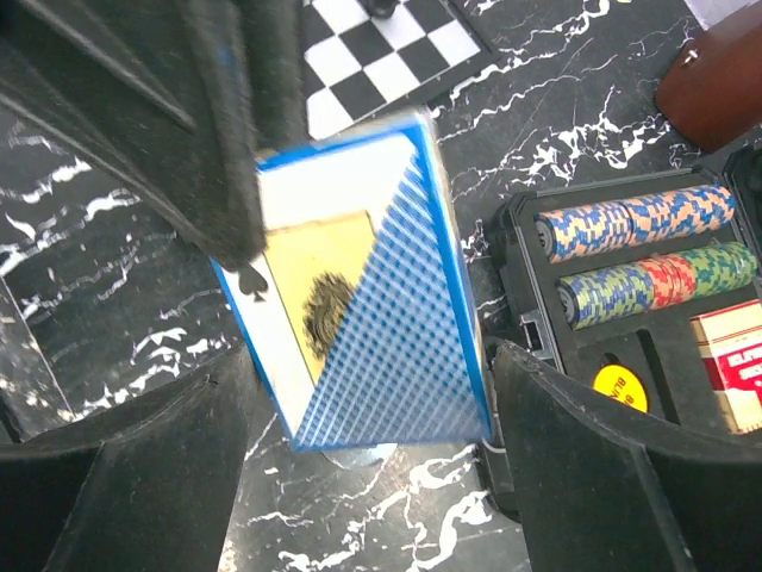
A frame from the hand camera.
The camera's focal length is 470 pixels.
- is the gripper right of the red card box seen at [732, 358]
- no
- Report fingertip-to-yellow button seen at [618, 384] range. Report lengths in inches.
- approximately 10.8 inches
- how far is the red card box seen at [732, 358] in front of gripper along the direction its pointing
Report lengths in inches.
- approximately 4.3 inches
